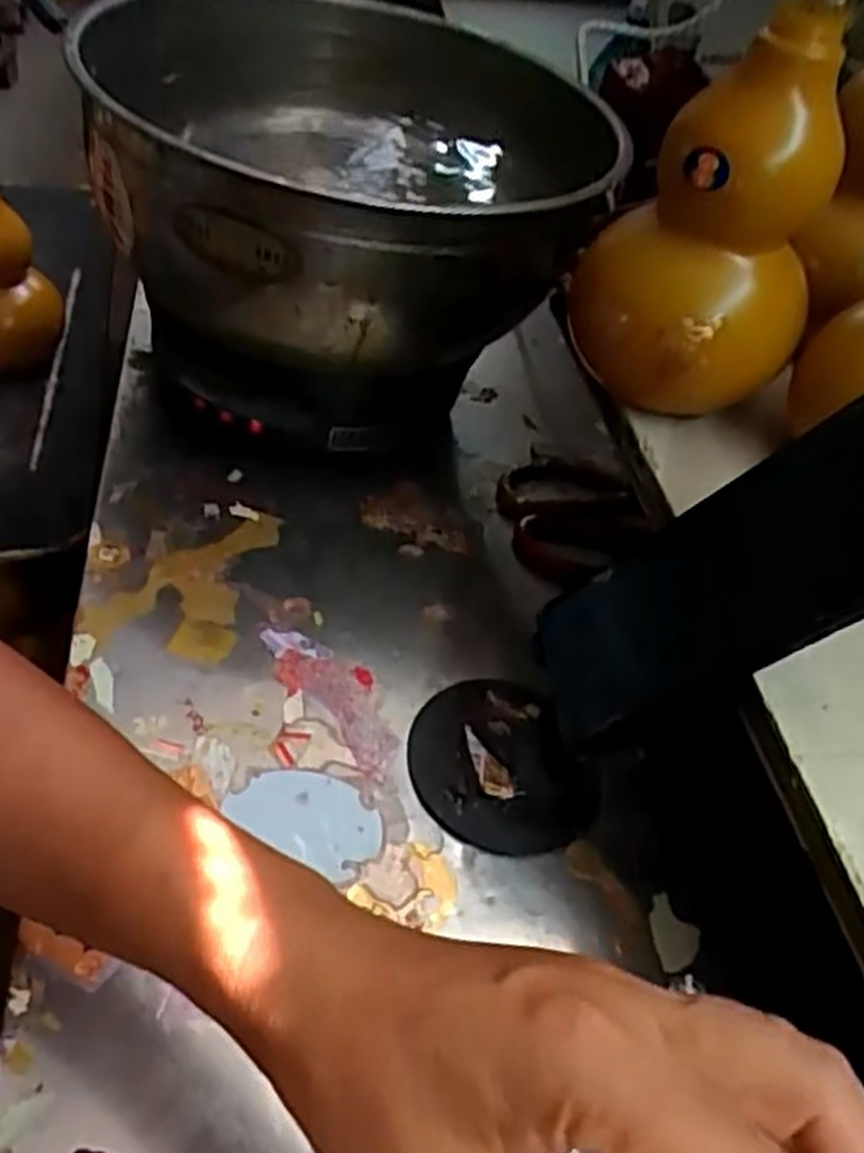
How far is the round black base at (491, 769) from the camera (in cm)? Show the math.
Edge pixels: (408, 771), (597, 771)
Real span ≈ 9.1 cm
Apparent span = 597 - 408 = 189 px
Focal length ≈ 910 px
Depth = focal length × real span / apparent span = 910 × 9.1 / 189 = 43.8 cm
